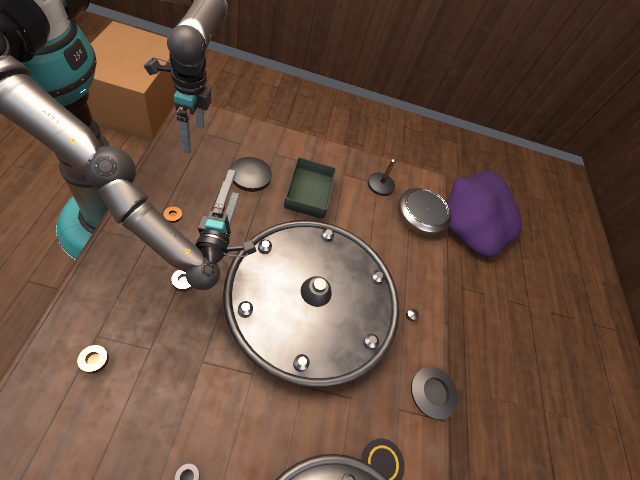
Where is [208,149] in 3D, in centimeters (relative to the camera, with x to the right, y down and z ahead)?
(-35.6, -28.9, 122.0)

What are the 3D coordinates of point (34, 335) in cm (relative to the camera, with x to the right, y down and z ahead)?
(-62.3, 20.8, 83.3)

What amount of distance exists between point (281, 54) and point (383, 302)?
2.27 meters

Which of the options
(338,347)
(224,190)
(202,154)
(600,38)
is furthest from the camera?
(600,38)

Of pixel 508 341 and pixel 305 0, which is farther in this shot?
pixel 305 0

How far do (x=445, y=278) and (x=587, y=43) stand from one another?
211.1 cm

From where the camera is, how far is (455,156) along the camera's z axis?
2608 millimetres

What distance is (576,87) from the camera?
2.51 metres

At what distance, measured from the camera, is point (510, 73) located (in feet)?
8.25

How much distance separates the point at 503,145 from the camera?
2795 millimetres

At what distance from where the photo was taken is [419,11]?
2.31 m

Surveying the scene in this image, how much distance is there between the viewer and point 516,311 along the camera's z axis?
2034 mm

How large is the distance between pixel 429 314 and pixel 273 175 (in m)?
0.64

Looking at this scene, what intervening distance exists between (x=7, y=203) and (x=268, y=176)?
54.25 inches

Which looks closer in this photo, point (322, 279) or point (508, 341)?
point (322, 279)

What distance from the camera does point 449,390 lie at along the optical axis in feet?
3.14

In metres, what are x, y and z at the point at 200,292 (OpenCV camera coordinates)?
(-0.302, 0.133, 0.965)

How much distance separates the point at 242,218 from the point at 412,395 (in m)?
0.66

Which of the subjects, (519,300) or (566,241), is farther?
(566,241)

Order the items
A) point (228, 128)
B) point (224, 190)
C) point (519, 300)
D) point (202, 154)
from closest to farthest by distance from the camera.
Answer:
point (224, 190)
point (202, 154)
point (228, 128)
point (519, 300)

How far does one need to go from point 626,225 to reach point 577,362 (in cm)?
102.6

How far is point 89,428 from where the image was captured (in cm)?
76.6

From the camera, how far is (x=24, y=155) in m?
1.89
